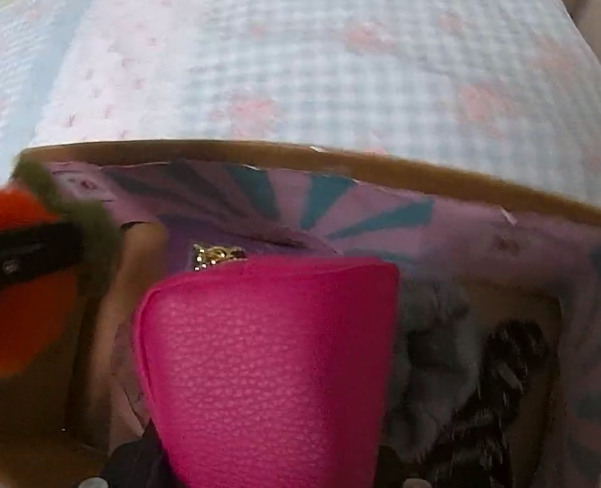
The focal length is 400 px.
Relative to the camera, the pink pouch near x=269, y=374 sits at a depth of 70 millimetres.
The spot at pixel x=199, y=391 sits 72 millimetres from the camera.
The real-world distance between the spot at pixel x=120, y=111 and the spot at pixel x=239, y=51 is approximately 99 millimetres.
